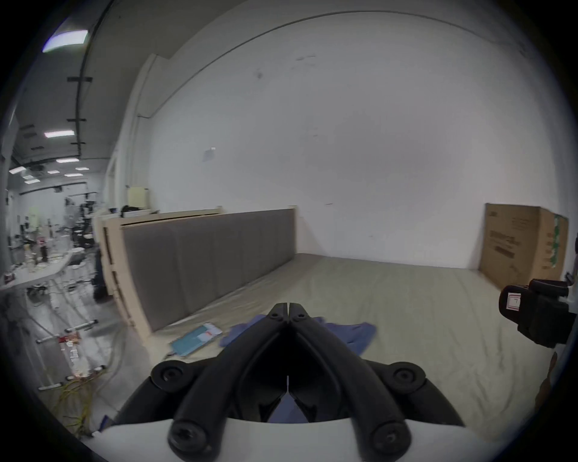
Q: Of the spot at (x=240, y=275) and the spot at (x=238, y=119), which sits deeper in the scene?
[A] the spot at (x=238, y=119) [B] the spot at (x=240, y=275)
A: A
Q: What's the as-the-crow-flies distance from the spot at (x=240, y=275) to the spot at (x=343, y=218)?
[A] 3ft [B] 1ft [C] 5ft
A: A
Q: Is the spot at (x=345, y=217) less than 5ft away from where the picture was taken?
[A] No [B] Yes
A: B
